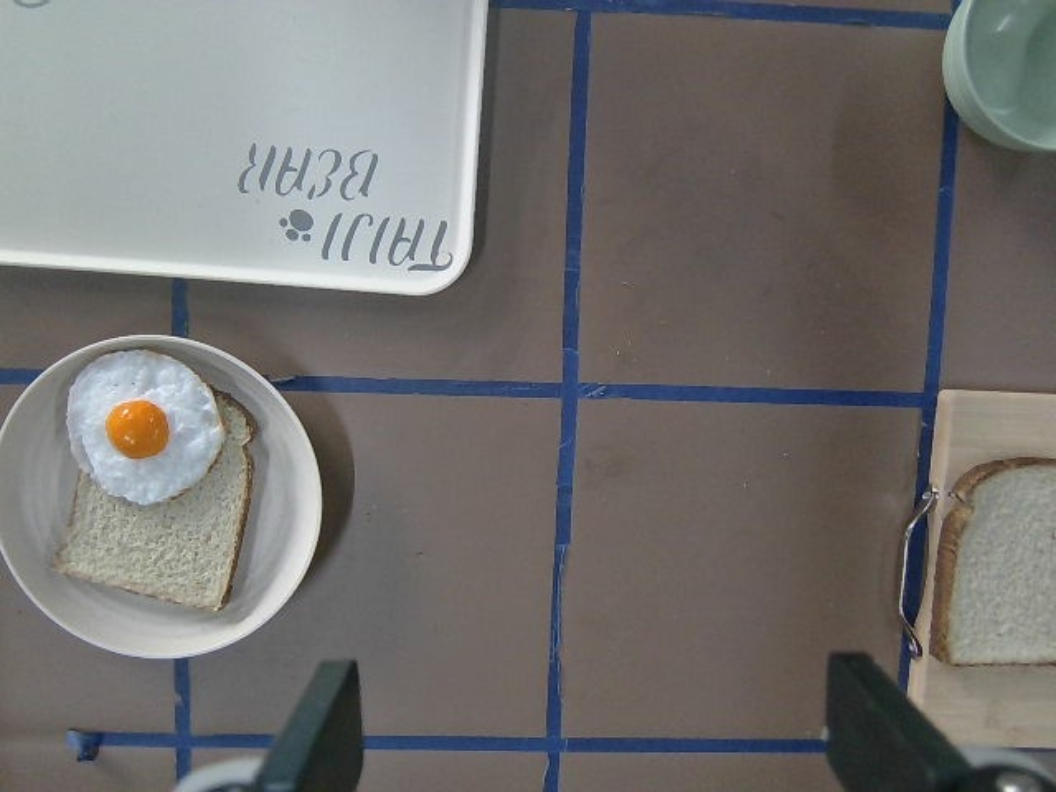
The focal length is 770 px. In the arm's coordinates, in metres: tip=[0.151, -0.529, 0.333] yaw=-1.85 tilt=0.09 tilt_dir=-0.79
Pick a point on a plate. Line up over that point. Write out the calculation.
Plate: pixel (137, 626)
Going straight down, the gripper lands at: (530, 468)
Offset right in the picture ≈ -0.247 m
Offset up in the picture ≈ -0.090 m
Picture right, in the arm's axes = (cos(yaw), sin(yaw)) = (cos(-1.85), sin(-1.85)) = (-0.276, -0.961)
Picture up, in the arm's axes = (-sin(yaw), cos(yaw)) = (0.961, -0.276)
Move = offset right * picture right + offset up * picture up = -0.247 * (-0.276, -0.961) + (-0.090) * (0.961, -0.276) = (-0.018, 0.262) m
Goal = tip + move = (0.151, -0.529) + (-0.018, 0.262) = (0.133, -0.267) m
Length of the move = sqrt((-0.018)^2 + 0.262^2) = 0.263 m
Lined up before the move (within 0.02 m)? 0.263 >= 0.02, so no
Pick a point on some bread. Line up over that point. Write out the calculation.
Bread: pixel (995, 561)
Going straight down, the gripper lands at: (530, 468)
Offset right in the picture ≈ 0.294 m
Offset up in the picture ≈ -0.064 m
Picture right, in the arm's axes = (cos(yaw), sin(yaw)) = (cos(-1.85), sin(-1.85)) = (-0.276, -0.961)
Picture up, in the arm's axes = (-sin(yaw), cos(yaw)) = (0.961, -0.276)
Move = offset right * picture right + offset up * picture up = 0.294 * (-0.276, -0.961) + (-0.064) * (0.961, -0.276) = (-0.143, -0.265) m
Goal = tip + move = (0.151, -0.529) + (-0.143, -0.265) = (0.008, -0.794) m
Length of the move = sqrt((-0.143)^2 + (-0.265)^2) = 0.301 m
Lined up before the move (within 0.02 m)? 0.301 >= 0.02, so no
